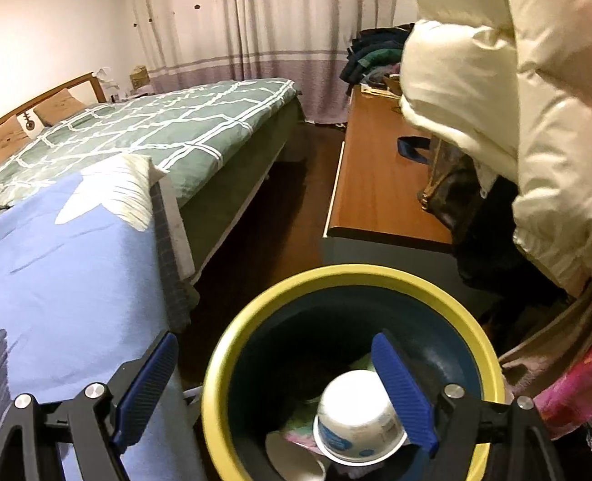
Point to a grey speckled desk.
I can't spot any grey speckled desk.
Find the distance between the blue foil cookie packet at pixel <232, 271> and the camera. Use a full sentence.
I can't spot any blue foil cookie packet.
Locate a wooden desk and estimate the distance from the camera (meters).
<381, 182>, 0.63 metres
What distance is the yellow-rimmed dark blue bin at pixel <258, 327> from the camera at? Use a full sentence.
The yellow-rimmed dark blue bin at pixel <258, 327> is at a depth of 0.22 metres.
